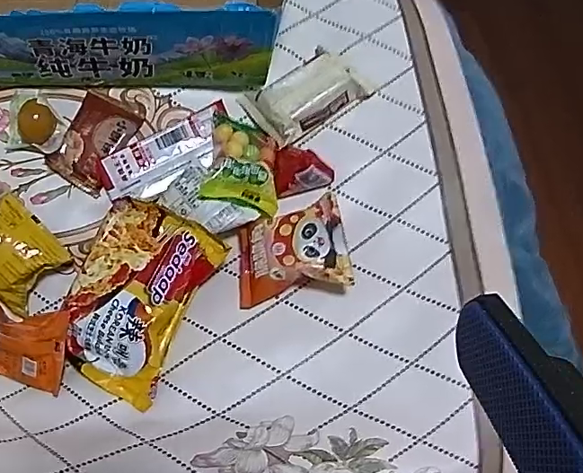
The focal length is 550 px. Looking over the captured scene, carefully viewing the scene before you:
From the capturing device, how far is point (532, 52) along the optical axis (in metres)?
1.43

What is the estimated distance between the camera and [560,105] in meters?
1.38

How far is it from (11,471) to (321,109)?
1.231 ft

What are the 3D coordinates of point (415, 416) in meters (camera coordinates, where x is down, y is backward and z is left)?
(0.133, -0.386, -0.091)

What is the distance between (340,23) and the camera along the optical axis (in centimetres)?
50.0

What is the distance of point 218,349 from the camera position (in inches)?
14.98

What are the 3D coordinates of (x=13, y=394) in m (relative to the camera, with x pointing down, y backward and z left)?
(0.119, -0.347, 0.189)

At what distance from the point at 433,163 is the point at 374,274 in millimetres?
110

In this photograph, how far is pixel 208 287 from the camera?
1.285ft

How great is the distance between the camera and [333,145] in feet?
1.48

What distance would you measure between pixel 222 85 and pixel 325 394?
26.7 centimetres

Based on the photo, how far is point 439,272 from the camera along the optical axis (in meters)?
0.41

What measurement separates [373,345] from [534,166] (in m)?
1.10

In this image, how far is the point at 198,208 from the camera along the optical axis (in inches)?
15.92

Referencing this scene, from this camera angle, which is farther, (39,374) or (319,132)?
(319,132)

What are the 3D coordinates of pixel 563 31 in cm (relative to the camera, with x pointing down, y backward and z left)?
(-58.0, -147.4, -85.1)

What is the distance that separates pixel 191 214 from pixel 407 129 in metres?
0.19

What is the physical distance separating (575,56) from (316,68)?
4.356ft

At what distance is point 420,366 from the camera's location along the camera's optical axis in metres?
0.39
